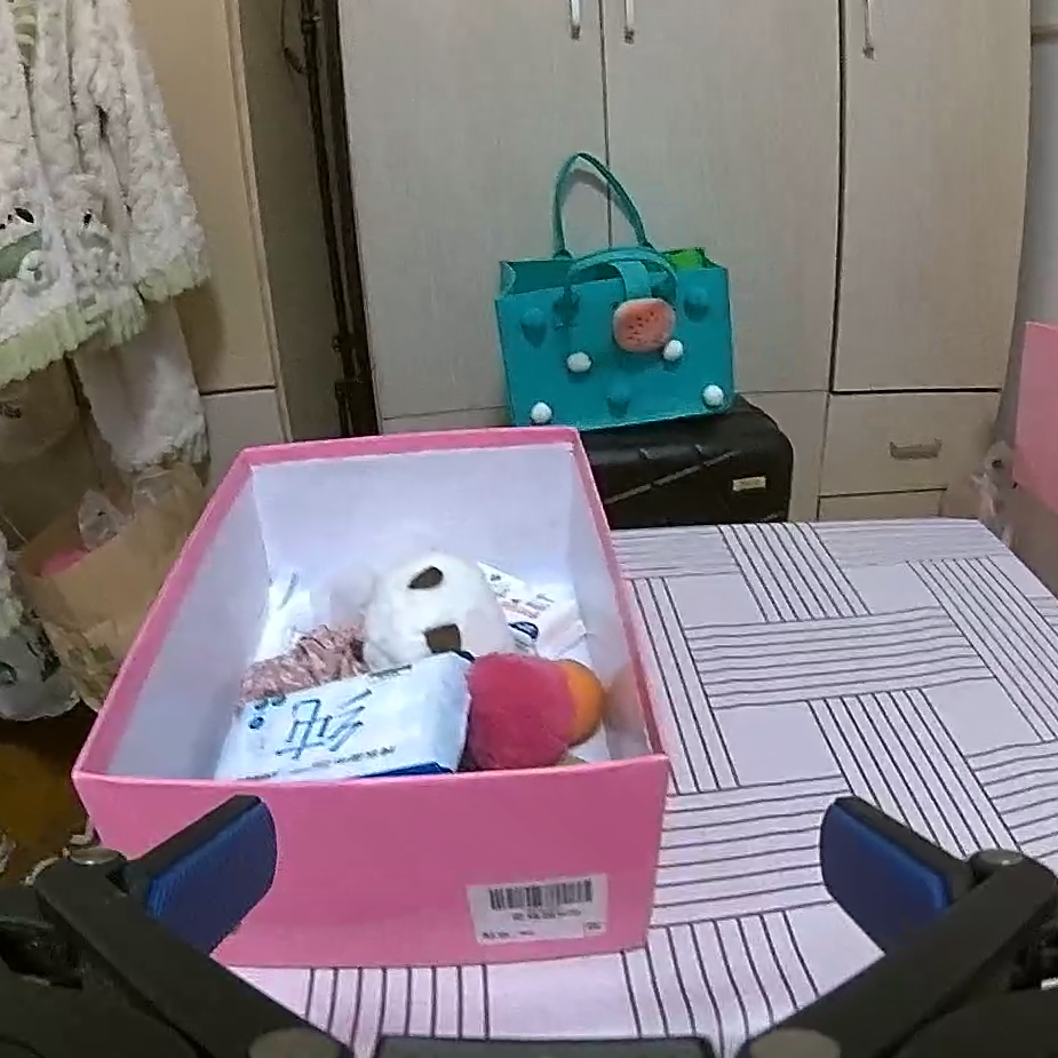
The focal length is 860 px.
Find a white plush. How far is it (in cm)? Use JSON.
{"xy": [430, 594], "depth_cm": 41.8}
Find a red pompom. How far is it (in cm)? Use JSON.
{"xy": [519, 722], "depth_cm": 37.2}
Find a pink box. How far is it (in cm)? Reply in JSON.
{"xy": [380, 861], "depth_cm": 28.0}
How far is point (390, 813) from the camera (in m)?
0.267
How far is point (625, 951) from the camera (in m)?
0.324
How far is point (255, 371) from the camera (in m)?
1.291
